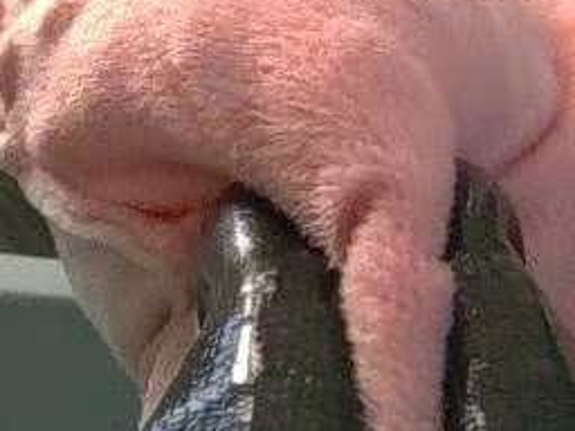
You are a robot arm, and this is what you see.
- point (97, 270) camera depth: 13.1 cm.
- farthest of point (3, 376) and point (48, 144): Point (3, 376).
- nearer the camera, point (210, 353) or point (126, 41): Point (210, 353).
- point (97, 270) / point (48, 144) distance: 2.5 cm.
